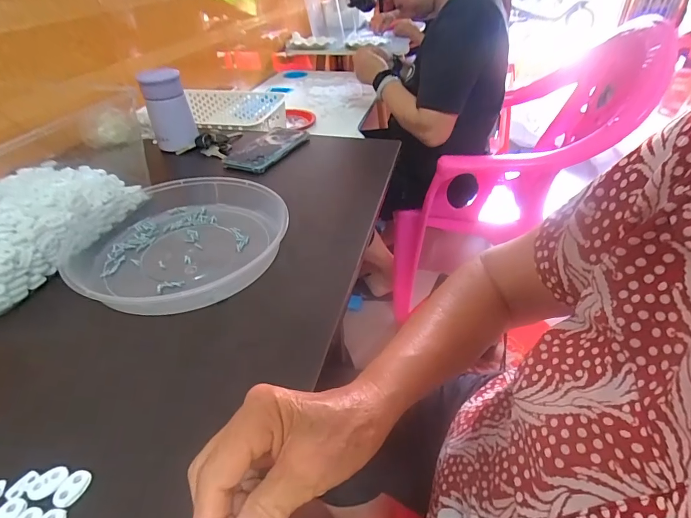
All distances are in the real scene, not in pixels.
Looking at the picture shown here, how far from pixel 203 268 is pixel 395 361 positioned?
27.4 centimetres

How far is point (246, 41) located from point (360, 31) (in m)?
0.599

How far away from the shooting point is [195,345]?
1.234 ft

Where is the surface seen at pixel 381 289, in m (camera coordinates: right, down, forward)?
(0.133, 0.110, 1.420)

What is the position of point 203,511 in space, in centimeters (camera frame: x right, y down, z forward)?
(-7.0, 12.6, 19.8)

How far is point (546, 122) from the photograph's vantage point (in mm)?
2282

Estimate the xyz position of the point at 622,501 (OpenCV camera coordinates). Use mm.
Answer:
(133, 117, 181)

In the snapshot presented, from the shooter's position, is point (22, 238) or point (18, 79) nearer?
point (22, 238)

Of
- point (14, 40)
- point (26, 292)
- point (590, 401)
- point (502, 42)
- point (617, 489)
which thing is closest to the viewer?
point (617, 489)

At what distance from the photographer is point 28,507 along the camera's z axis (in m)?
0.261

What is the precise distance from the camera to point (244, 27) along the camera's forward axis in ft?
5.288

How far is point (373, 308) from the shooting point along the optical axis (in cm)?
140.9

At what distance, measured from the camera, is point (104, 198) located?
1.667ft

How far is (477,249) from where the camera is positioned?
150.1 cm

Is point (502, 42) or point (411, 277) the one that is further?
point (411, 277)

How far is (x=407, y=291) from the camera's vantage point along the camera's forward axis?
136.4 centimetres

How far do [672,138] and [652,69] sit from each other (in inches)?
34.35

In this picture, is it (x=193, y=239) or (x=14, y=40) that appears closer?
(x=193, y=239)

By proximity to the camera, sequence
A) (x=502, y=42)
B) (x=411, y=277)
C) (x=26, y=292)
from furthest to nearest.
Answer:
(x=411, y=277) → (x=502, y=42) → (x=26, y=292)

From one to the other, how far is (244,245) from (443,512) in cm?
34.2

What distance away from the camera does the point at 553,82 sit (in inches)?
47.76

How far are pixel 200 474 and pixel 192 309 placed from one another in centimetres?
21.8

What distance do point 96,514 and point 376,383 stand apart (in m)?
0.201
